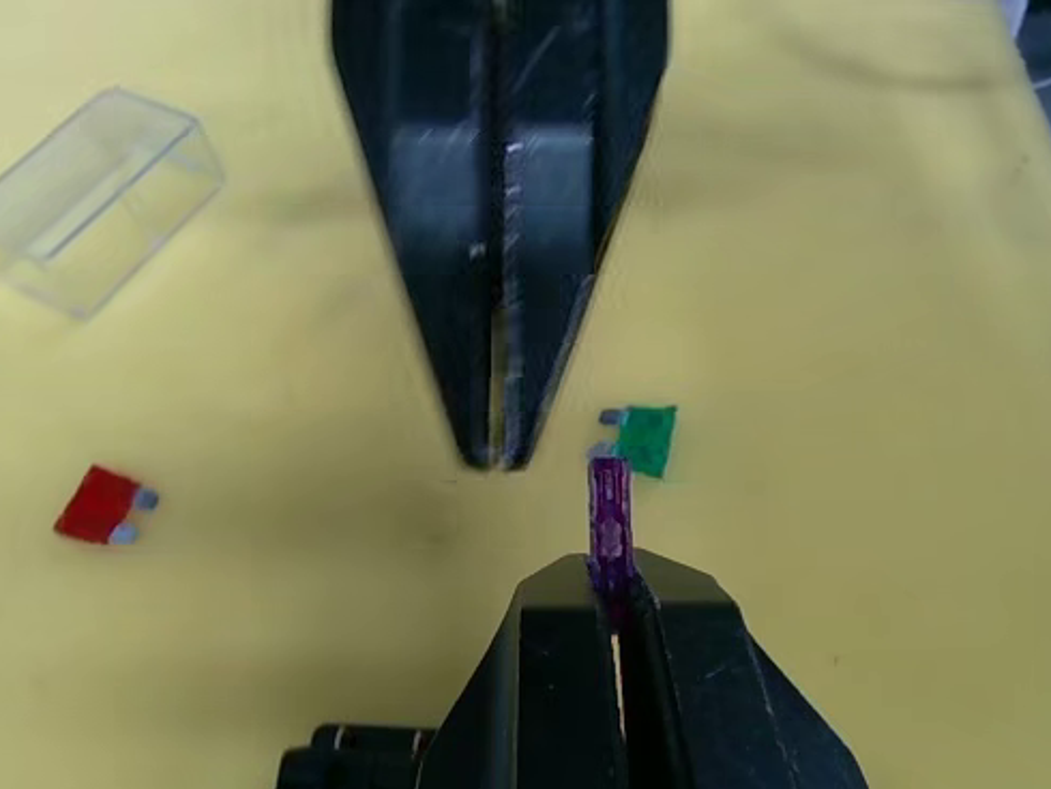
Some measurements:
From what you can see, is the red fuse located at (108, 504) too wide to fit between fingers opened to 3 cm?
no
Direction check: does moving the purple fuse located at (610, 517) to the red fuse located at (108, 504) mean going left or right in the image?
left
If someone dragged the red fuse located at (108, 504) to the purple fuse located at (610, 517), would that drag bring the object closer to the camera or farther from it?
closer
